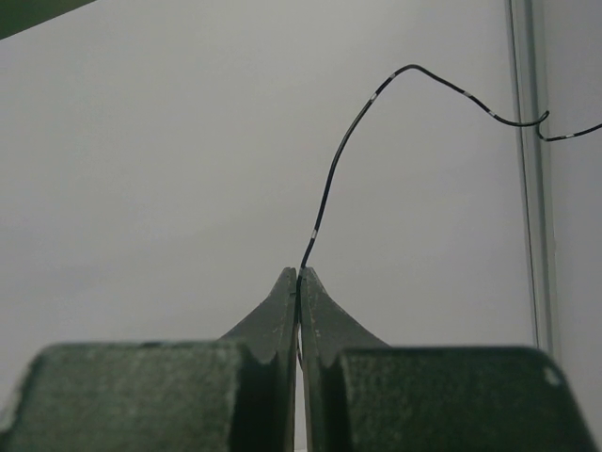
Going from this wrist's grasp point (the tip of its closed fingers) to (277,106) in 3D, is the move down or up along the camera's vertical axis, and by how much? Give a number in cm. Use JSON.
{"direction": "up", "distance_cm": 19.9}

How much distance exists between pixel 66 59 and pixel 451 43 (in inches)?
21.22

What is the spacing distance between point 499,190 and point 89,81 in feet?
2.094

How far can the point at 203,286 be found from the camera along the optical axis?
675mm

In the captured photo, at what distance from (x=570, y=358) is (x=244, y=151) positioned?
0.626 m

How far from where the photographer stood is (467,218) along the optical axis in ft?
1.947

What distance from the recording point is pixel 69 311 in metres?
0.721

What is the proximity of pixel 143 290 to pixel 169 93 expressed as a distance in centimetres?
36.2

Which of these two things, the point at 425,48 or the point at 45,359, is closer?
the point at 45,359

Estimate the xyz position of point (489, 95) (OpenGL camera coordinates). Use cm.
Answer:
(26.7, 19.3, -51.9)

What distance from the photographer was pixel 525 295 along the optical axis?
0.639 m

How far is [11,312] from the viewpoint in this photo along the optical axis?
73.2cm

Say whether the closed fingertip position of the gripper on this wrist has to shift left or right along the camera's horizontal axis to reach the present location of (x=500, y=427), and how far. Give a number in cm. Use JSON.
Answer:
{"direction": "right", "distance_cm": 1.7}

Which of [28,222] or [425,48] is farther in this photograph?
[28,222]

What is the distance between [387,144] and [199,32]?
0.306m

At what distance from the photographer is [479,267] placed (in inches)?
24.60

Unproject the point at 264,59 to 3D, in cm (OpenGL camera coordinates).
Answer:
(-5.2, 23.7, -50.5)

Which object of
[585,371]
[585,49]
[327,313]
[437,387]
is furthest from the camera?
[585,371]

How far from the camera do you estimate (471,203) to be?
1.913ft

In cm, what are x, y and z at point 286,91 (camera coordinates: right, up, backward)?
(-2.3, 20.0, -52.6)

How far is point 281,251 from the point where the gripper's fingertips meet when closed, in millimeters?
487

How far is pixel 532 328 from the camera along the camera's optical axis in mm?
665

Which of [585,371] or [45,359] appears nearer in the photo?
[45,359]

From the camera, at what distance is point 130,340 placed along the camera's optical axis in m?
0.736

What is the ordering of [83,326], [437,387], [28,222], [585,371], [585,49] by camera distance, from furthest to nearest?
[83,326] → [28,222] → [585,371] → [585,49] → [437,387]

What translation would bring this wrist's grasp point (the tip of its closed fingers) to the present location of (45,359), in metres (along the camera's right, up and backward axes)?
(-0.022, 0.006, 0.116)

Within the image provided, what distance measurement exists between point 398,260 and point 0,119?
2.191 ft
